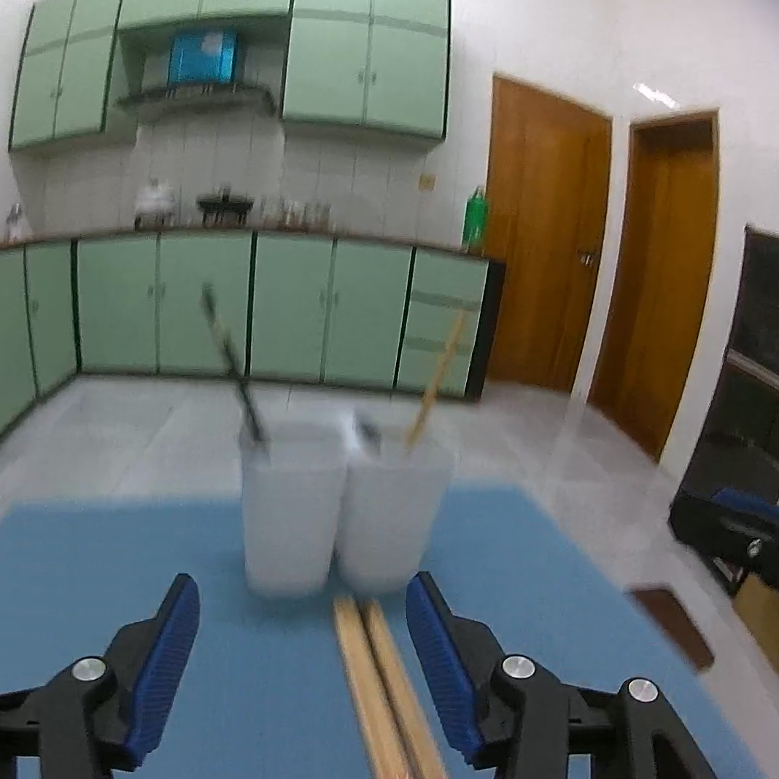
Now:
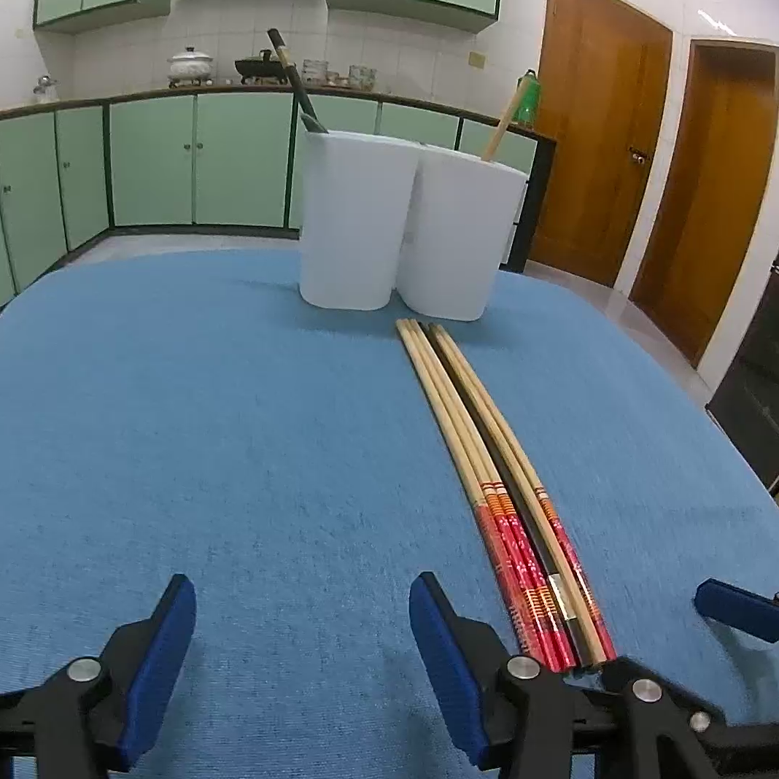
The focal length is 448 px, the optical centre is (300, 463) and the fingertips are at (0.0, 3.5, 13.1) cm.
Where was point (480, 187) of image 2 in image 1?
[404, 487]
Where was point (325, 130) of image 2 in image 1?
[263, 440]
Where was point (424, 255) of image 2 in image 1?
[357, 541]
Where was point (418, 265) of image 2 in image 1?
[352, 548]
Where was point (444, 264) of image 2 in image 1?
[376, 546]
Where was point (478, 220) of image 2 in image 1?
[404, 510]
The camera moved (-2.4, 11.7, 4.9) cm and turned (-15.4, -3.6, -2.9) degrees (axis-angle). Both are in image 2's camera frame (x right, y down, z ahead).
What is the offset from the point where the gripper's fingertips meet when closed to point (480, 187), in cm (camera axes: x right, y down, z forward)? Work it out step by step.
Same point in image 1: (404, 487)
Lens distortion: too large to triangulate
Depth ≈ 22.5 cm
Right of the camera ≈ 11.3 cm
Down from the camera ≈ -17.3 cm
Offset = (right, down, depth) - fingertips = (11.3, -17.3, 22.5) - (0.0, 3.5, 13.1) = (11.3, -20.8, 9.4) cm
Is that point where the fingertips would close? no
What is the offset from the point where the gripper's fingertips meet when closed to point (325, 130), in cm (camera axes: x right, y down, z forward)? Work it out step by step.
Same point in image 1: (263, 440)
Lens distortion: too large to triangulate
Depth ≈ 21.3 cm
Right of the camera ≈ 1.5 cm
Down from the camera ≈ -19.9 cm
Offset = (right, down, depth) - fingertips = (1.5, -19.9, 21.3) - (0.0, 3.5, 13.1) = (1.5, -23.4, 8.2) cm
Is that point where the fingertips would close? no
